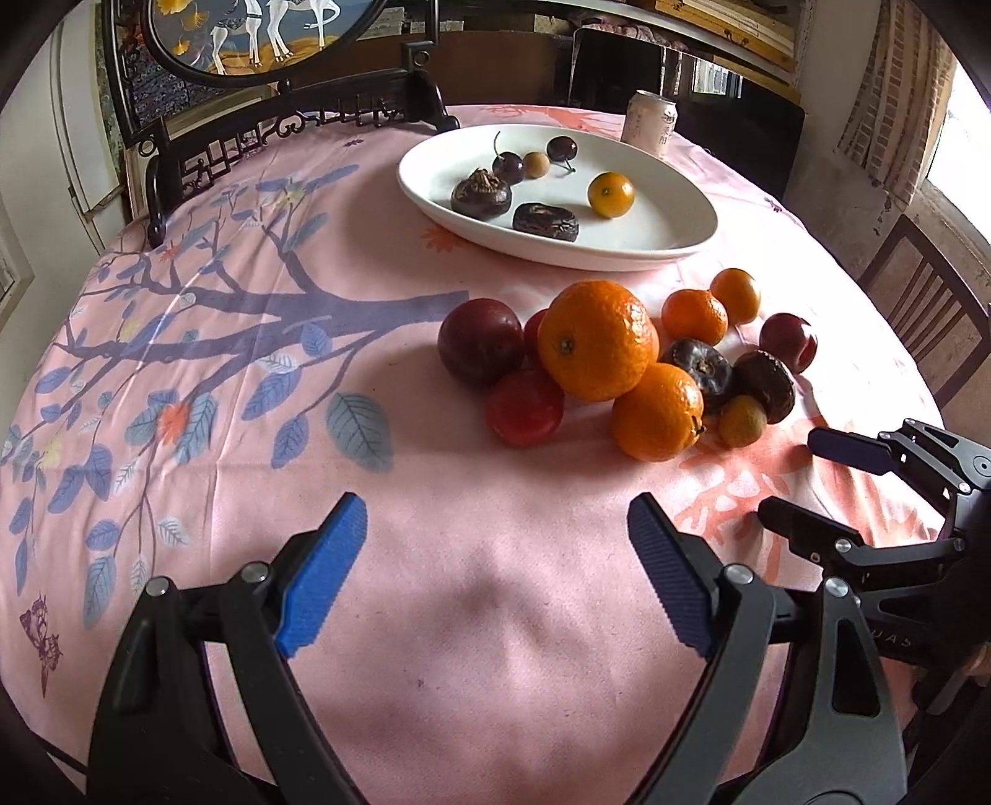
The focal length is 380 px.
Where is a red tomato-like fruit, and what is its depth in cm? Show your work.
Location: (524, 406)
Edges: (499, 381), (552, 434)
Apparent span = √((552 − 499)² + (434 − 381)²) = 75 px
True span ≈ 2.9 cm
Distance = focal length × true span / apparent span = 380 × 2.9 / 75 = 14.7 cm
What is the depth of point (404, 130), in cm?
40.1
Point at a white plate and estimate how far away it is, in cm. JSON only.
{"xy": [669, 221], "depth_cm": 27.4}
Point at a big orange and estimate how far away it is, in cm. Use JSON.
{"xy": [596, 339], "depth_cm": 12.3}
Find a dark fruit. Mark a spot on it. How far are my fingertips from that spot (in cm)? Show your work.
Where the fingertips would meet: at (495, 492), depth ≈ 13.1 cm
Dark fruit: at (480, 339), depth ≈ 15.1 cm
Ahead = object depth − fingertip depth = 15.1 − 13.1 = 2.0 cm
Right of the fingertips ≈ -0.6 cm
Down from the fingertips ≈ -5.6 cm
Straight-line distance = √(ahead² + right² + down²) = √(2.0² + (-0.6)² + (-5.6)²) = 6.0 cm
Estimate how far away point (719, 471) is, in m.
0.155
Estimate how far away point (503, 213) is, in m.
0.246
